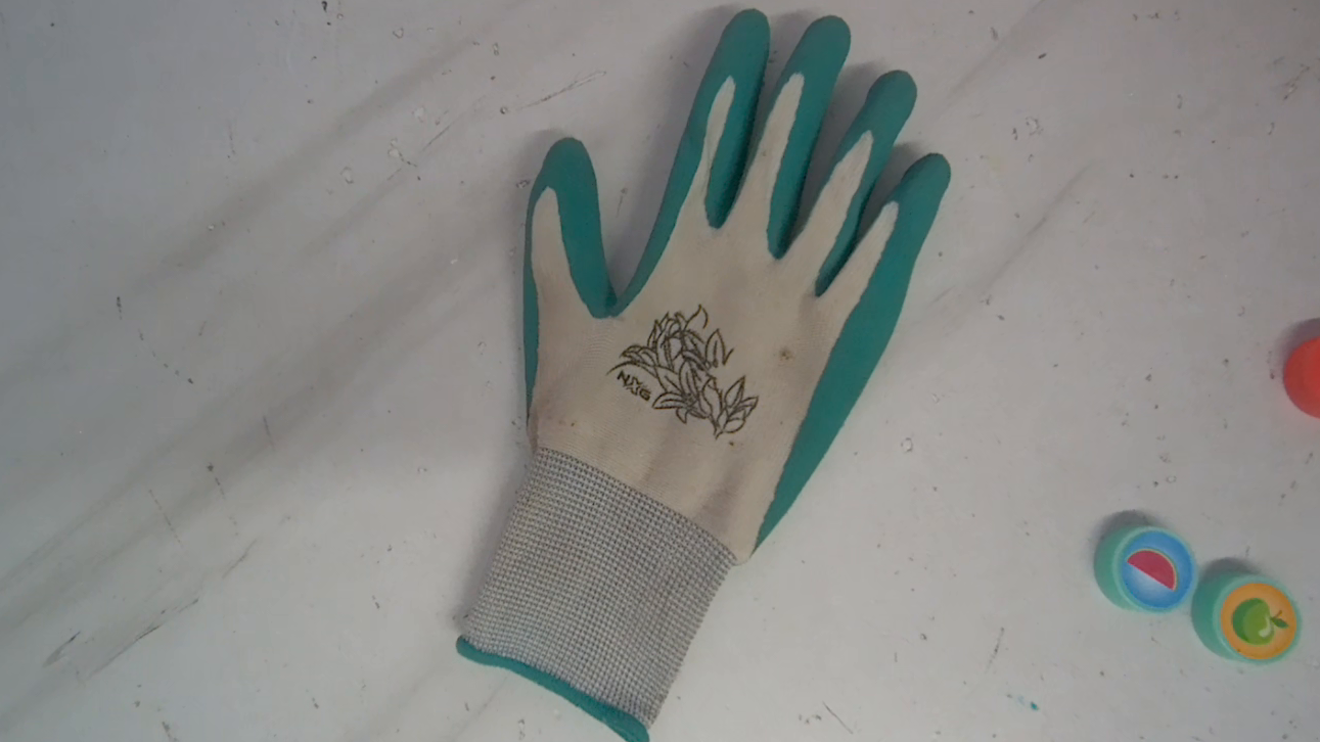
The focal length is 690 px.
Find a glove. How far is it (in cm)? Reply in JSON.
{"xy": [675, 381], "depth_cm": 23.0}
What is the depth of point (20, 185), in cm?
26.2
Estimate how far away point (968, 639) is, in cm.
22.5
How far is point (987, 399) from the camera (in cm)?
23.0
